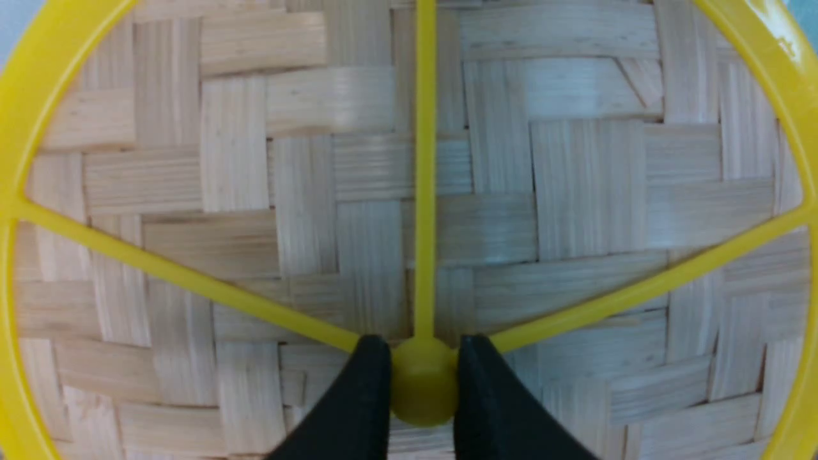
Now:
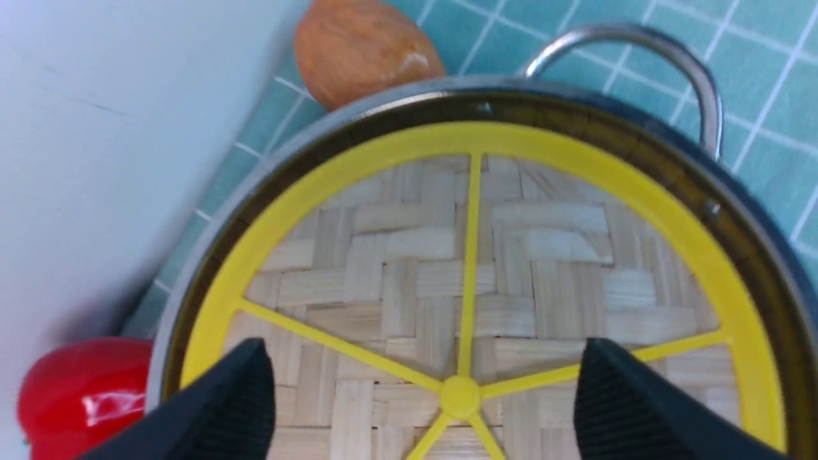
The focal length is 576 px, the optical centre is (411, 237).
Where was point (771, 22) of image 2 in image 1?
out of view
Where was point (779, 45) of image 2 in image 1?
out of view
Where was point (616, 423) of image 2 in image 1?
on the gripper
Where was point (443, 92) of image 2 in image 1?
out of view
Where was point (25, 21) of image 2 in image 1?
out of view
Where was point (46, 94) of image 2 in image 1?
out of view
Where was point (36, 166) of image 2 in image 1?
out of view
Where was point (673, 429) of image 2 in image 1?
on the gripper
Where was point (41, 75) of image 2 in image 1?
out of view
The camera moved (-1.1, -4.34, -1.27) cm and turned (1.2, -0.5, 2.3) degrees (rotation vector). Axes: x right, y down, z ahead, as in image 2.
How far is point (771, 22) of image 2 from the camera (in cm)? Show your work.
In image 1: out of view, so can't triangulate
Depth ~ 28.9 cm
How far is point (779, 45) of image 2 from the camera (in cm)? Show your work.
In image 1: out of view, so can't triangulate
Depth ~ 28.6 cm
